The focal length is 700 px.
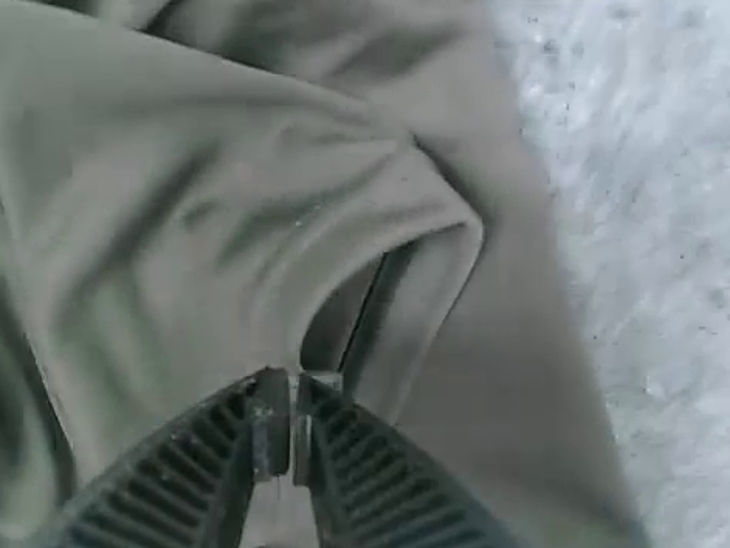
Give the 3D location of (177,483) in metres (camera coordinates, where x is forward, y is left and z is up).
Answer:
(0.096, 0.026, -0.029)

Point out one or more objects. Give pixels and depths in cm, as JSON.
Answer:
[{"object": "olive shirt", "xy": [137, 215], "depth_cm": 14.3}]

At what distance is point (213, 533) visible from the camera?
9.1cm

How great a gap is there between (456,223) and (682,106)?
2.56 inches

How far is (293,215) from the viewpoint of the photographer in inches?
5.86

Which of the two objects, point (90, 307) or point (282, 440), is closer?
point (282, 440)

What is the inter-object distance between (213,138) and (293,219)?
0.077 ft

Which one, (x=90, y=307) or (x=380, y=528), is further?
(x=90, y=307)

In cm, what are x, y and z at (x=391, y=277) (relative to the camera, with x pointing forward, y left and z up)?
(15.7, -0.6, -0.1)

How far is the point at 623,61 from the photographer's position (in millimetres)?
166

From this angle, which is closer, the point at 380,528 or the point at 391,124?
the point at 380,528

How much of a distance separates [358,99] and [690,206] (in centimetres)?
9.1

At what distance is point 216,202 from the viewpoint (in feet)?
0.481

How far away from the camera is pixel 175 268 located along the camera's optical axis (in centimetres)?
14.9

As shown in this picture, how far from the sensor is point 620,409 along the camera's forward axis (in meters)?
0.192

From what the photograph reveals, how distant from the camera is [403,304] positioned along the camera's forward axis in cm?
15.9

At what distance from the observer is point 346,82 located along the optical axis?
5.78 inches

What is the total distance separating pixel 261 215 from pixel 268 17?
0.040 m
